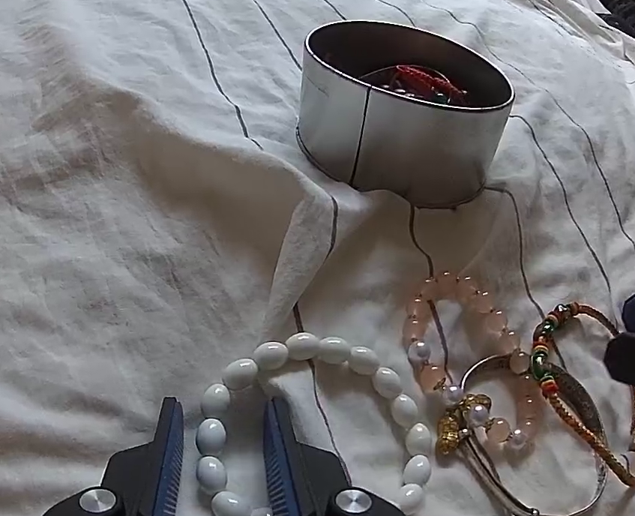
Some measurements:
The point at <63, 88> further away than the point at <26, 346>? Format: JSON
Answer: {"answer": true}
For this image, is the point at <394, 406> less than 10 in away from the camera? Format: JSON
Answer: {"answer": true}
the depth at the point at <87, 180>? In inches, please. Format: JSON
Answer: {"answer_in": 5.8}
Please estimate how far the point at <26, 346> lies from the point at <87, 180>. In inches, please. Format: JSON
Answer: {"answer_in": 2.6}
